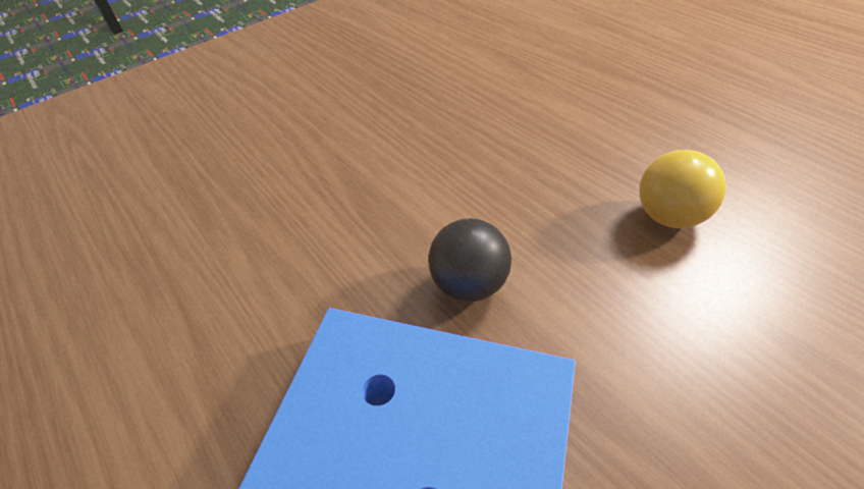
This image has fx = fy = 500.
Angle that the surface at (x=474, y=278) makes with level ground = 65 deg
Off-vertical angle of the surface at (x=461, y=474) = 90 deg
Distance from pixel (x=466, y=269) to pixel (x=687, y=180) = 128 millimeters
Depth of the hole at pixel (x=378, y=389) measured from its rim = 20 millimeters
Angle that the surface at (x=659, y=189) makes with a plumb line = 25 deg
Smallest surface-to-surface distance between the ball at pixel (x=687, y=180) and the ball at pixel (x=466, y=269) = 86 millimeters
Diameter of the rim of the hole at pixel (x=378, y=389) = 14 millimeters
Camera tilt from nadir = 42 deg
